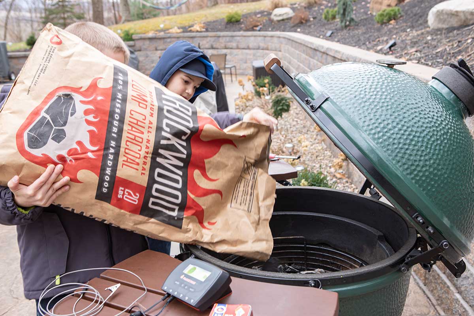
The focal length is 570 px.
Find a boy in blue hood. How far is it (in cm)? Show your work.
Location: (191, 84)
Opposite edges: (168, 253), (189, 42)
Apparent size = √((189 − 168)² + (253 − 42)²) = 212 px
Real size ≈ 75.0 cm
Depth = focal length × real size ÷ apparent size = 570 × 75.0 ÷ 212 = 201.7 cm
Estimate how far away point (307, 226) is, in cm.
206.1
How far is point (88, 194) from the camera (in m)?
1.54
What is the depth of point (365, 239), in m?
1.96
